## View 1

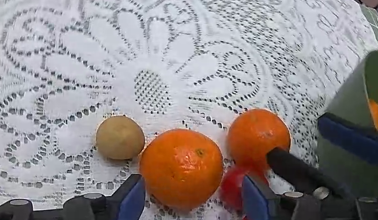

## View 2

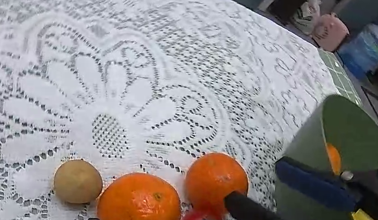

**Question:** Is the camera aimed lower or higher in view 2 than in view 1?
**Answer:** Higher.

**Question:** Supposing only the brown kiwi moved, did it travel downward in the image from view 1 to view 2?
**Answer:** Yes.

